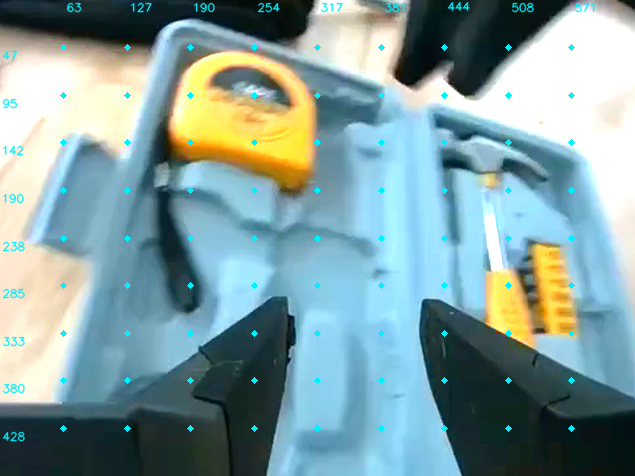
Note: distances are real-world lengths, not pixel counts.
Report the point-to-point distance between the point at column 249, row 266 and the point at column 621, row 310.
20 cm.
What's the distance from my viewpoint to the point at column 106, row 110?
20 cm.
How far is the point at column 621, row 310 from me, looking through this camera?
23 cm.
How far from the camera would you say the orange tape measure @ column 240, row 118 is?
19 cm.
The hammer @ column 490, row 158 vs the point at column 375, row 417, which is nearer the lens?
The point at column 375, row 417.
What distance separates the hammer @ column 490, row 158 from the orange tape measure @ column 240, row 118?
15 cm.
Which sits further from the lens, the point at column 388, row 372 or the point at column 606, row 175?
The point at column 606, row 175.
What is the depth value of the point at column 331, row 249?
20 cm.
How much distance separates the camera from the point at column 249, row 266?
18 cm.
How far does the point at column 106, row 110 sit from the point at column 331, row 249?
12 cm.
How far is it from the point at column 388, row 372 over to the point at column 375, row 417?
2 cm.
